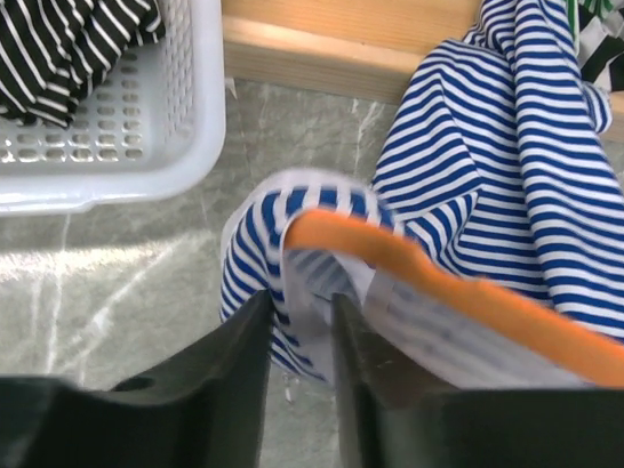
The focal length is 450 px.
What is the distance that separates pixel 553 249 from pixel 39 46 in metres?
0.30

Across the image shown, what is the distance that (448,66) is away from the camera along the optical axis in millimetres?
304

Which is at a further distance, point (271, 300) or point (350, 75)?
point (350, 75)

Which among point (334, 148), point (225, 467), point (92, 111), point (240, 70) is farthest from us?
point (334, 148)

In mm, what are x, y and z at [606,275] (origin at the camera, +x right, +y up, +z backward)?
(158, -22, -235)

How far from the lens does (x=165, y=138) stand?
0.952ft

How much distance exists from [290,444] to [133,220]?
19.1cm

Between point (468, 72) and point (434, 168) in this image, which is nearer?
point (434, 168)

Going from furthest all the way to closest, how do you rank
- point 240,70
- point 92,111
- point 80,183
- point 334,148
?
point 334,148, point 240,70, point 92,111, point 80,183

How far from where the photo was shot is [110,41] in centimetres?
25.4

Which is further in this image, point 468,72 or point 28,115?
point 468,72

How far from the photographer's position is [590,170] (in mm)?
255

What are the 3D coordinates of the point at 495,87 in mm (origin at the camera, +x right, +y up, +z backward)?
(126, 100, -306)

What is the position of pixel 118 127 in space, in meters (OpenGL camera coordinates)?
(-0.129, 0.071, -0.300)

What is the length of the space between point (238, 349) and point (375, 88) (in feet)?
0.93

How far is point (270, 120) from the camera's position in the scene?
0.34 metres

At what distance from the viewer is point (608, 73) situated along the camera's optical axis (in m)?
0.38

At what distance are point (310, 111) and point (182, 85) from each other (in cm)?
11.8

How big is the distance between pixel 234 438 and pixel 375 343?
38 millimetres

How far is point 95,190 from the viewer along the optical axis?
0.20 metres

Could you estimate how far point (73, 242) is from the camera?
0.29m

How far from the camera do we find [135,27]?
25.6cm

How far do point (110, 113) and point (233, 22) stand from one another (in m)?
0.10
